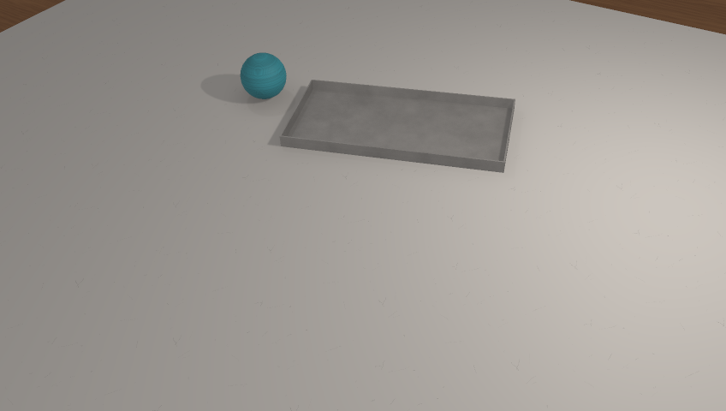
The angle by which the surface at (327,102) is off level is 0 degrees.
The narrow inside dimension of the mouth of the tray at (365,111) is 6 inches.
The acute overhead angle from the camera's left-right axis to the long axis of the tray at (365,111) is 14 degrees.
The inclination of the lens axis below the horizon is 42 degrees.
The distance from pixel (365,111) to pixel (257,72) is 7 inches.
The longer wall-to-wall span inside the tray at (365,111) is 12 inches.
